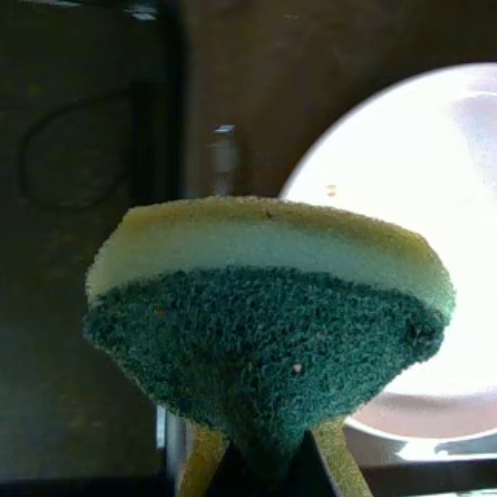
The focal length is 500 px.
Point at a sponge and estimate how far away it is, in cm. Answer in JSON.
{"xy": [270, 301], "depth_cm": 7.7}
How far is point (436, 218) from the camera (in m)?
0.252
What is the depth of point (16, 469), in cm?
25.9
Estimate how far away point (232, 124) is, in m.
0.221
